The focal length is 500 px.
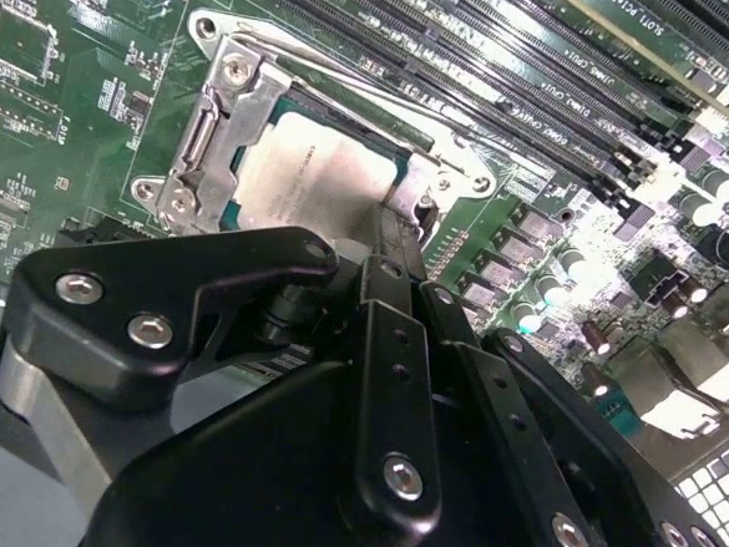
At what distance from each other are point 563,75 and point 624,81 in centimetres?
1.8

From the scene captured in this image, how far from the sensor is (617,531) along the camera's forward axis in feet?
0.294

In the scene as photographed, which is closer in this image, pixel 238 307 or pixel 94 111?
pixel 238 307

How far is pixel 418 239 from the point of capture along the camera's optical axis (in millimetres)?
160

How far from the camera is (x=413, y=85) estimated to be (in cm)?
14.3

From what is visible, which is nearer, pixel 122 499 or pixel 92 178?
pixel 122 499

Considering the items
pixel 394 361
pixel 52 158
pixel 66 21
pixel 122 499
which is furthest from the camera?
pixel 52 158

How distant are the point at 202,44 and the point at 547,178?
0.371ft

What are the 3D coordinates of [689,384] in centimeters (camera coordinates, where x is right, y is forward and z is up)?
(11.6, 17.8, -3.9)

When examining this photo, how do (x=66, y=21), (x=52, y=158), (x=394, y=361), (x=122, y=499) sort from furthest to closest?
1. (x=52, y=158)
2. (x=66, y=21)
3. (x=394, y=361)
4. (x=122, y=499)

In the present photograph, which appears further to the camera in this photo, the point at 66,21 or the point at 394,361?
the point at 66,21

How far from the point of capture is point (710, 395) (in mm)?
173

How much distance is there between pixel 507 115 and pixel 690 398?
0.383 ft

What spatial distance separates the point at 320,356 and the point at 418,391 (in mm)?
35

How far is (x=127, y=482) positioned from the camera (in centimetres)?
5.6

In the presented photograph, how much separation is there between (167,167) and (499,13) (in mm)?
109

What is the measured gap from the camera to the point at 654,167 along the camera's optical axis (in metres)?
0.143

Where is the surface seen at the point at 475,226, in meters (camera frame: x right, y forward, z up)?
(0.038, 0.169, 0.016)

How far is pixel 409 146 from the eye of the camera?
5.98 inches

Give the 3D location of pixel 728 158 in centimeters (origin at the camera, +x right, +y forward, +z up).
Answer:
(11.5, 15.7, 3.6)

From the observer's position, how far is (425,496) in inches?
2.56

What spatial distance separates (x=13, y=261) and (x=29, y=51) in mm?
78

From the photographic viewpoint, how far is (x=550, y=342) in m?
0.197
